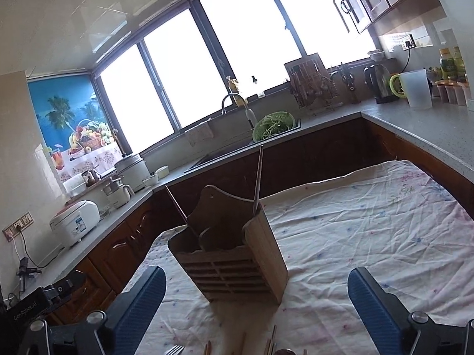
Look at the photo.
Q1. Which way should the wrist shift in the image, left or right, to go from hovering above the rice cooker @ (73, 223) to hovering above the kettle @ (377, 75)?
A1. right

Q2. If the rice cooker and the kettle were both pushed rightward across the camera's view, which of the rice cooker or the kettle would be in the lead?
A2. the kettle

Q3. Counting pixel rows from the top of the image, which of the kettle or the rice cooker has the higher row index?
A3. the rice cooker

